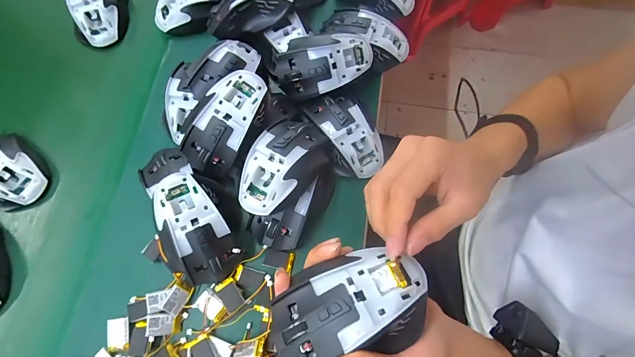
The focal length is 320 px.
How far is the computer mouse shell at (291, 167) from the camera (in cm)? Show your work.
Endpoints: (315, 126), (242, 208)
Real span ≈ 11.4 cm
Span in the image = √((315 - 242)² + (208 - 126)²) = 110 px
Depth = focal length · real span / span in the image = 320 · 11.4 / 110 = 33.2 cm
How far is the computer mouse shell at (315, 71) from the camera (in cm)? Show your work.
Endpoints: (271, 73), (372, 47)
Real span ≈ 12.4 cm
Span in the image = √((372 - 271)² + (73 - 47)²) = 104 px
Depth = focal length · real span / span in the image = 320 · 12.4 / 104 = 38.2 cm
